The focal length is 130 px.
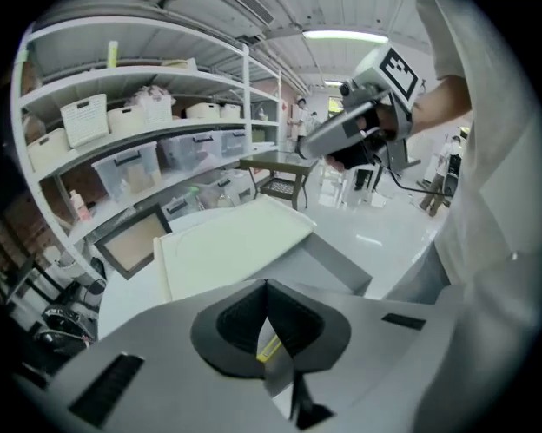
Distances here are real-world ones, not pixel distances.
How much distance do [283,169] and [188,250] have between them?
922 mm

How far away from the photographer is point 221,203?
3.706 feet

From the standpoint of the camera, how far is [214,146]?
1005mm

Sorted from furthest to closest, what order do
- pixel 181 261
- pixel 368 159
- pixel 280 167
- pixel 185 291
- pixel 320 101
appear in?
pixel 320 101 > pixel 280 167 > pixel 368 159 > pixel 181 261 > pixel 185 291

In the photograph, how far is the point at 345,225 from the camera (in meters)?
1.402

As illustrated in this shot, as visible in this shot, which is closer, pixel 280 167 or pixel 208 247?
pixel 208 247

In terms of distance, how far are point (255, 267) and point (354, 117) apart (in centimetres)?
22.1

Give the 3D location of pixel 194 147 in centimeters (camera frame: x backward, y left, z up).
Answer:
(-86.1, 58.7, 54.5)

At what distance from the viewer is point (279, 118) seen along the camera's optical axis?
6.864ft

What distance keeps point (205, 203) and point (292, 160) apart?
0.932 metres

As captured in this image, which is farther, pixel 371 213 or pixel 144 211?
pixel 371 213

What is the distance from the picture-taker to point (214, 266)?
6.23 inches

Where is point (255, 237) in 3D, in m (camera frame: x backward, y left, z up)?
(-0.210, 0.025, -0.034)

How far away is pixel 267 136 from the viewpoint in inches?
91.26

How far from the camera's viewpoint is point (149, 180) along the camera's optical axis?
67.5 centimetres

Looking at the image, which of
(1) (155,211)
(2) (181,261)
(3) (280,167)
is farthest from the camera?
(3) (280,167)

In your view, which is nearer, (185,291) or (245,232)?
(185,291)

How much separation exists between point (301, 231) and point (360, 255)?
119.4 cm

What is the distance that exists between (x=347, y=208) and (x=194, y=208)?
1.827 m

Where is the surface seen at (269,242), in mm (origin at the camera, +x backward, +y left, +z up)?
(-202, 2, -41)

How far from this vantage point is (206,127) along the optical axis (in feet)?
4.304

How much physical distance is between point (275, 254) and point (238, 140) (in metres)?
1.523

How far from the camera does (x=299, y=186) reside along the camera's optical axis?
107.5 cm
